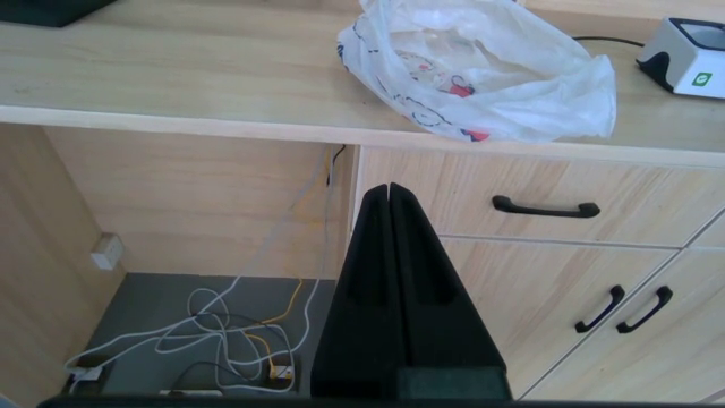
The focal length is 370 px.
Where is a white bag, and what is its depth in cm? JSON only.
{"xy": [467, 62], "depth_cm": 49.1}
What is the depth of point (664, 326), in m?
0.64
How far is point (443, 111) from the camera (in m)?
0.32
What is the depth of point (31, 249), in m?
0.86
